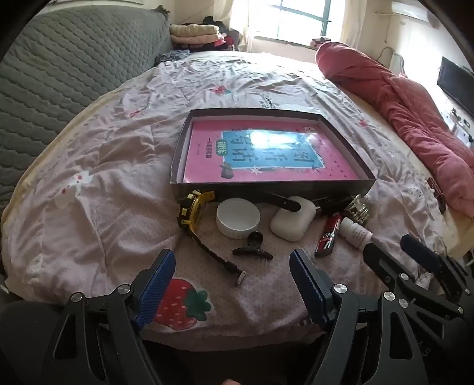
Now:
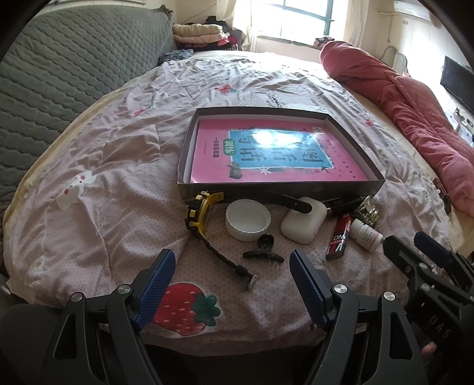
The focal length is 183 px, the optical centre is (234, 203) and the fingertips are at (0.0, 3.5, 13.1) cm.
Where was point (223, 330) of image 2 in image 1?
[214, 325]
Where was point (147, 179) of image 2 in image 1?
[142, 179]
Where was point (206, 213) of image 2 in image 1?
[197, 211]
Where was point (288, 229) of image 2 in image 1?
[278, 227]
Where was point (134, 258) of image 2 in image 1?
[129, 255]
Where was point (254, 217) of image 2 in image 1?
[244, 215]
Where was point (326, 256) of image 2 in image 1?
[315, 254]
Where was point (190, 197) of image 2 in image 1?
[182, 196]
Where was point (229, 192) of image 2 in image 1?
[220, 191]
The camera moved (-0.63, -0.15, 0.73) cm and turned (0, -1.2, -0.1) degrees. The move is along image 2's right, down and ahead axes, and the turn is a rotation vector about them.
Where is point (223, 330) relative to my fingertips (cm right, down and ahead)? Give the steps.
Same point in image 1: (214, 325)
Lens distortion: too large to triangulate
Depth by eye ≈ 14.6 cm
Right of the camera ≈ -1.0 cm
Down from the camera ≈ 12.3 cm
From the fingertips = (right, down, depth) − fingertips = (-1.0, 12.3, 14.6) − (0.0, 3.5, 13.1) = (-1.0, 8.8, 1.5) cm
Between the fingers? no
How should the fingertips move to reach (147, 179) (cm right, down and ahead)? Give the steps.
Same point in image 1: (142, 179)
Lens distortion: too large to triangulate
Depth by eye ≈ 23.5 cm
Right of the camera ≈ -12.1 cm
Down from the camera ≈ -3.3 cm
From the fingertips = (right, down, depth) − fingertips = (-12.1, -3.3, 23.5) − (0.0, 3.5, 13.1) = (-12.1, -6.8, 10.4) cm
Between the fingers? no
